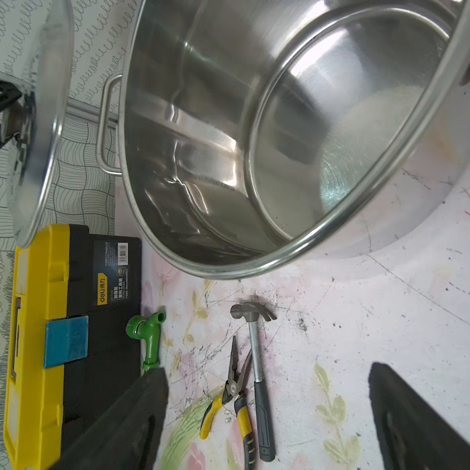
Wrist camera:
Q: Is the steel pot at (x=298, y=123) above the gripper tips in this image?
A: yes
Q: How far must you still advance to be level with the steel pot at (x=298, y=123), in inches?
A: approximately 10.8 in
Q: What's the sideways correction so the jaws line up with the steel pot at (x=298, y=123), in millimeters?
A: 38 mm to the right
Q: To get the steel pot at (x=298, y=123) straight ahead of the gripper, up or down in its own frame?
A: up
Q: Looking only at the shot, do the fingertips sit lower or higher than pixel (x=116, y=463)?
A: higher
